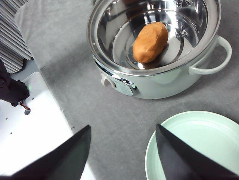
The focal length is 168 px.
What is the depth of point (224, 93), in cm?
35.5
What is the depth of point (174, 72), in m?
0.267
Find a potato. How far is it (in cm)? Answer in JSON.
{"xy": [150, 42], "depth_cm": 32.6}
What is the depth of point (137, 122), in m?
0.380
